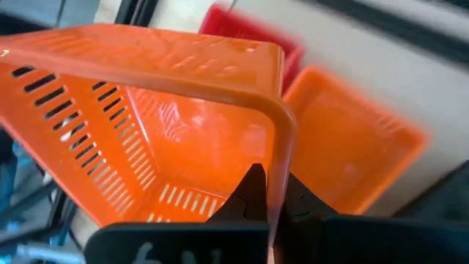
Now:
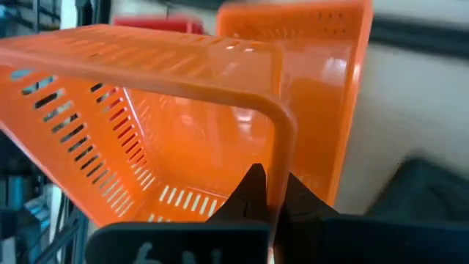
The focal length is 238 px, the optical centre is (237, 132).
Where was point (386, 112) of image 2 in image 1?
[447, 121]
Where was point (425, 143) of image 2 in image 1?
out of view
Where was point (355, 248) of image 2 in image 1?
on the gripper
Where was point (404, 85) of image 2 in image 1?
out of view
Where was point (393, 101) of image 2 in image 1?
[458, 113]
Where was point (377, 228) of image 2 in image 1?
on the gripper
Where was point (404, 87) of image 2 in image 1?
out of view
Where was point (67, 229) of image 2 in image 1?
hidden
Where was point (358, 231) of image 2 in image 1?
on the gripper
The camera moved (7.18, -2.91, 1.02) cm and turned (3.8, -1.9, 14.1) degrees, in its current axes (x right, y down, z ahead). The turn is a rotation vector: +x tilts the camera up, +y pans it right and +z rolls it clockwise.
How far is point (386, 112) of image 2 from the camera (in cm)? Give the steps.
Match in image 1: (447, 121)
Lens distortion: small
With the camera's turn undone = (447, 121) rotated by (-3.8, 1.9, -14.1) degrees = (452, 84)
Disparity in x = 452 - 386 = 66 px
Pixels from centre = 452 - 237 = 215 px
Depth = (focal length * move right - pixels from centre * move ahead) / disparity = (238 * 7.18 - 215 * 1.02) / 66 = (1708.84 - 219.3) / 66 = 1489.54 / 66 = 22.6 cm
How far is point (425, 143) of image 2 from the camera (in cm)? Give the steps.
Match in image 1: out of view, so can't triangulate
Estimated depth: about 21.0 cm
